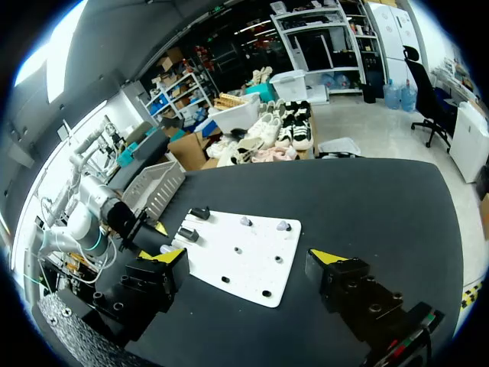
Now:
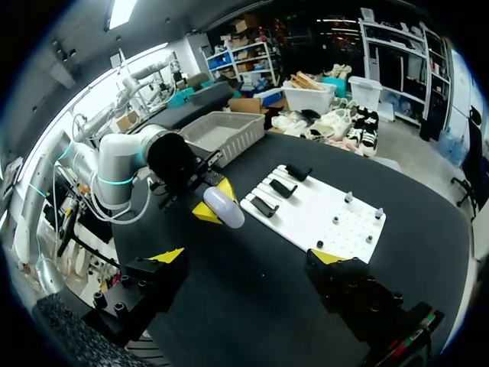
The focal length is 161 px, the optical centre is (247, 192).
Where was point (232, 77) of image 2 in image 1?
[173, 116]
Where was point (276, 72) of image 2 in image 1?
[210, 98]
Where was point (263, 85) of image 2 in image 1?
[203, 114]
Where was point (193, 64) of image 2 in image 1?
[135, 115]
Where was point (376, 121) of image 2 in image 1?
[307, 109]
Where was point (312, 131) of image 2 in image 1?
[239, 150]
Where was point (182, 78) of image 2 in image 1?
[120, 138]
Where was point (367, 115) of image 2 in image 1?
[296, 108]
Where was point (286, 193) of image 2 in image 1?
[192, 238]
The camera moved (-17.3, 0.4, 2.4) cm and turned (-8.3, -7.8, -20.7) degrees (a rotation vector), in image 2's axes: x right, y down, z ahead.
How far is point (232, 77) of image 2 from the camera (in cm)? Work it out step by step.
Same point in image 1: (173, 116)
Lens distortion: too large to triangulate
Depth: about 352.6 cm
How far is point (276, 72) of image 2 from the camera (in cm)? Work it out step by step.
Same point in image 1: (210, 98)
Lens distortion: too large to triangulate
Depth: about 276.1 cm
